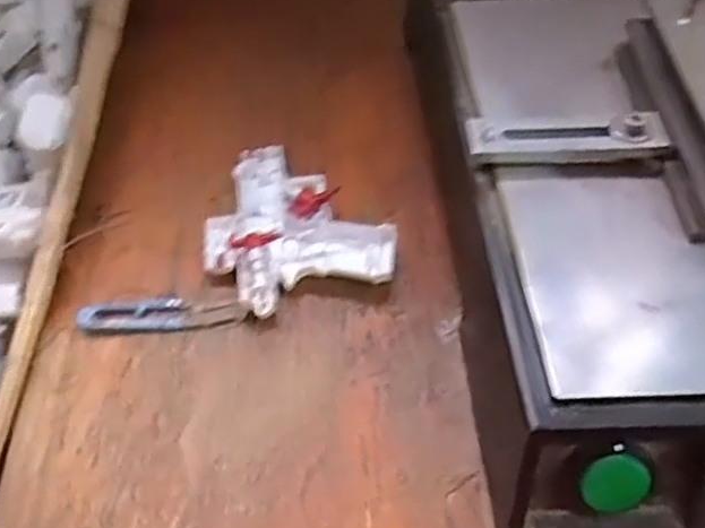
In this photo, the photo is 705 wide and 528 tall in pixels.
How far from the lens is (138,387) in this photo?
1.474 feet

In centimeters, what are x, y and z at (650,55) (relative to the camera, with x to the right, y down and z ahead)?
(19.0, -13.4, 47.5)

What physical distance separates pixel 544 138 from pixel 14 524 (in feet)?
1.260

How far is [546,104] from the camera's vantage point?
0.554m

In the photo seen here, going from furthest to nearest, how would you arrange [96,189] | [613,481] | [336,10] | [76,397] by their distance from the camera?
[336,10] > [96,189] > [76,397] > [613,481]

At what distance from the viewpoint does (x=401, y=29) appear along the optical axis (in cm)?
63.5

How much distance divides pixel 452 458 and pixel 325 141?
28.5 cm

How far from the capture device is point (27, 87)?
1.981ft

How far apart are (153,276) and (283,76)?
0.241 metres

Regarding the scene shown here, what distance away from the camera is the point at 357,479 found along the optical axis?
0.425 meters

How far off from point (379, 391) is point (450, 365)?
0.050m

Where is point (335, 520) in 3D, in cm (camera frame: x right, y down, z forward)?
(-1.0, 14.4, 41.0)

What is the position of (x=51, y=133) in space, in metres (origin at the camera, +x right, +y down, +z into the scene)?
(-0.231, -0.100, 0.531)

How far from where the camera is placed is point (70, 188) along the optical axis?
49.2cm

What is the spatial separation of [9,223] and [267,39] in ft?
0.957

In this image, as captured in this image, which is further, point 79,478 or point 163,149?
point 163,149

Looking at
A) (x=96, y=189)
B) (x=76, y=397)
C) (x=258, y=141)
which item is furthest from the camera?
(x=258, y=141)

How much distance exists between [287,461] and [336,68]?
35.8 centimetres

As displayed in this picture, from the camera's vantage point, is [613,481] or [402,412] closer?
[613,481]

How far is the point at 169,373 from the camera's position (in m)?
0.457

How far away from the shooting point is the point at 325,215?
523 millimetres

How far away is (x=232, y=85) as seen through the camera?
630 mm

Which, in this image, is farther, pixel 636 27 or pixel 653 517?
pixel 636 27
